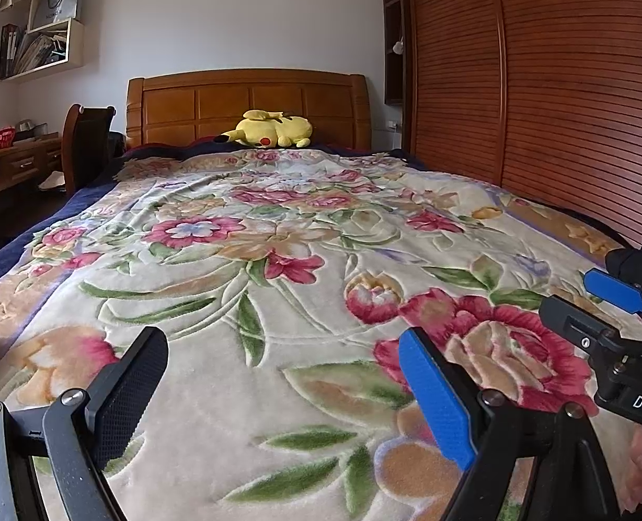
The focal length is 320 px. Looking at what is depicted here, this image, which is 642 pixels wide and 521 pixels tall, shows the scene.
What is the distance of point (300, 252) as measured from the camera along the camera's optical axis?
1.813 feet

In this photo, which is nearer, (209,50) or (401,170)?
(401,170)

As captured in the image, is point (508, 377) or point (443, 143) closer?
point (508, 377)

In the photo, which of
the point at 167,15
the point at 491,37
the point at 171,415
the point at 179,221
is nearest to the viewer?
the point at 171,415

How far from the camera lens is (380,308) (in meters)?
0.41

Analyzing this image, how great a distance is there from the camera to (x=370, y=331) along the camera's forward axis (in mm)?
366

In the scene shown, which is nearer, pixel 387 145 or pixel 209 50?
pixel 209 50

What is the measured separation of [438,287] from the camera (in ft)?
1.54

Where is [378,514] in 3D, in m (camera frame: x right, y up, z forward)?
(0.045, -0.171, 0.166)

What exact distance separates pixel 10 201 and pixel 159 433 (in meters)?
1.54

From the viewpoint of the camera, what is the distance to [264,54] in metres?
1.61

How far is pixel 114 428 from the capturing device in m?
0.06

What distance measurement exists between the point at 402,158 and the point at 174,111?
1267 mm

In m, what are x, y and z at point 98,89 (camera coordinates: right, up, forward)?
(-1.298, 1.030, 1.391)

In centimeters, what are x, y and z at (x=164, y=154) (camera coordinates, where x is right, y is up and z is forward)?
(-74.9, 51.6, 138.7)

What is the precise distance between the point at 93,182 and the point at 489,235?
132.4 cm

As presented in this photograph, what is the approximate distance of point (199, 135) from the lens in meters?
1.59

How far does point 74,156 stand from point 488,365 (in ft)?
4.29

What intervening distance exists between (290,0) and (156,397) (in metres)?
2.12

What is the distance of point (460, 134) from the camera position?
49.81 inches

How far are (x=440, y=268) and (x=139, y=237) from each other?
56.9cm

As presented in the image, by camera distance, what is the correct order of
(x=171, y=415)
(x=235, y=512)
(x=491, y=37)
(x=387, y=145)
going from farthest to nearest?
(x=387, y=145)
(x=491, y=37)
(x=171, y=415)
(x=235, y=512)

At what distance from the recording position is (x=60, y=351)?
25.4 cm
